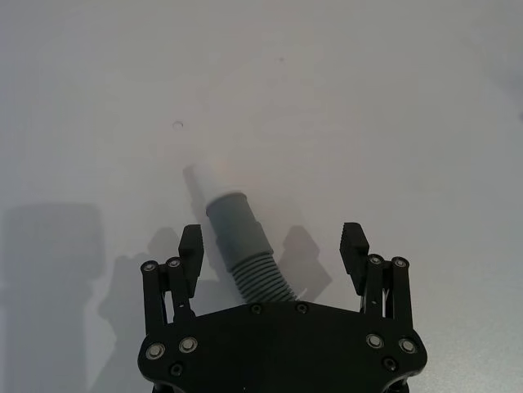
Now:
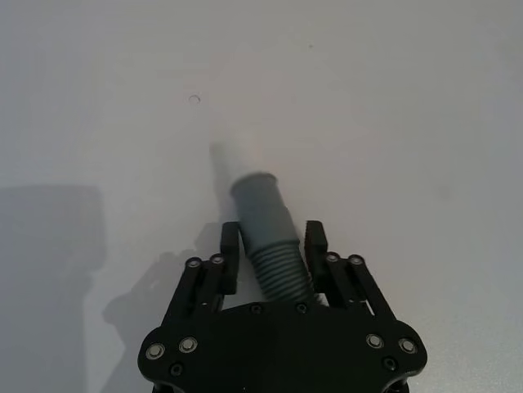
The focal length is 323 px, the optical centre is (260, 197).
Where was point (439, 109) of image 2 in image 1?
[406, 105]
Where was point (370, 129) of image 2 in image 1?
[343, 133]
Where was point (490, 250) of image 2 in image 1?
[463, 234]
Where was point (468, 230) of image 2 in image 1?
[441, 218]
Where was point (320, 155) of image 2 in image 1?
[298, 164]
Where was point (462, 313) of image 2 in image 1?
[441, 296]
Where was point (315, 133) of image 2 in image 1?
[292, 143]
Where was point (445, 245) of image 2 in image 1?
[421, 235]
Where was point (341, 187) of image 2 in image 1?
[320, 192]
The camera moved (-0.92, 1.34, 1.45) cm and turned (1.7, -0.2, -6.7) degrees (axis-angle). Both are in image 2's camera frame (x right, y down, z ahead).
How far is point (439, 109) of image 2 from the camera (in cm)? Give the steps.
Match in image 1: (406, 105)
Lens distortion: small
Corrected for the turn = (406, 105) rotated by (-1.7, 0.2, 6.7) degrees = (415, 133)
Shift in x = 415 - 439 = -24 px
Pixels from centre = 415 - 260 = 155 px
Depth = (focal length * move right - pixels from centre * move ahead) / shift = (323 * (-0.92) - 155 * 1.45) / (-24) = (-297.16 - 224.75) / (-24) = -521.91 / (-24) = 21.7 cm
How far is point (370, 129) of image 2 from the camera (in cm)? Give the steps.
Match in image 1: (343, 133)
Lens distortion: small
Corrected for the turn = (343, 133) rotated by (-1.7, 0.2, 6.7) degrees = (350, 153)
Shift in y = 153 - 129 = 24 px
Pixels from centre = 153 - 197 = -44 px
Depth = (focal length * move down - pixels from centre * move ahead) / shift = (323 * 1.34 - (-44) * 1.45) / 24 = (432.82 - (-63.8)) / 24 = 496.62 / 24 = 20.7 cm
